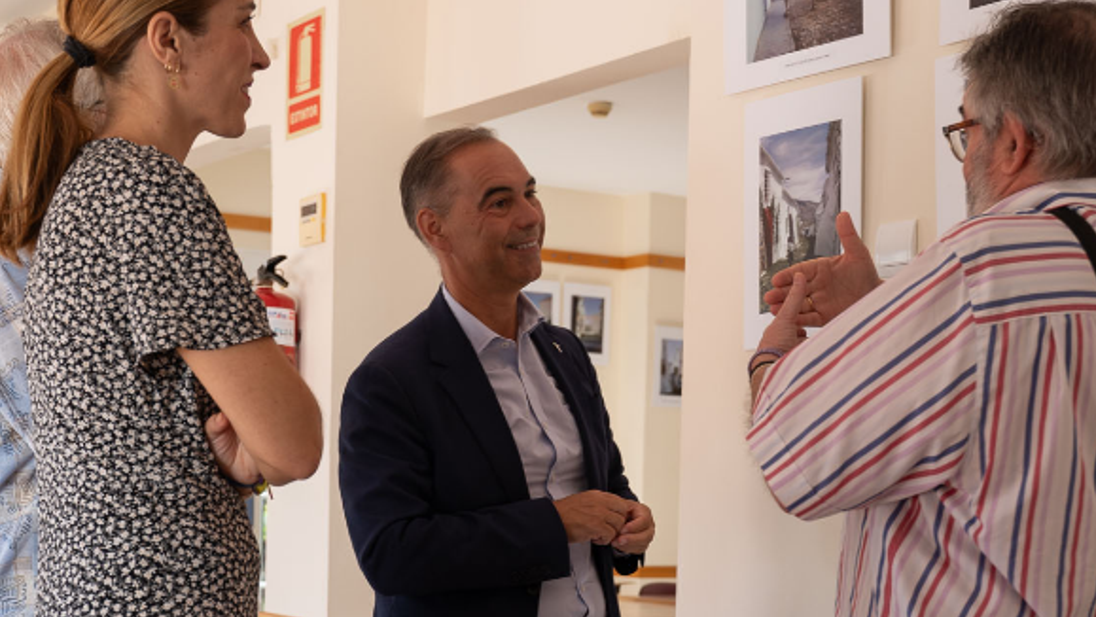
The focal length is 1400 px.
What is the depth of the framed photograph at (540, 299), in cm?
900.0
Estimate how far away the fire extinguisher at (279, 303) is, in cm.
421.1
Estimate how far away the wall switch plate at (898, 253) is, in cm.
227.1
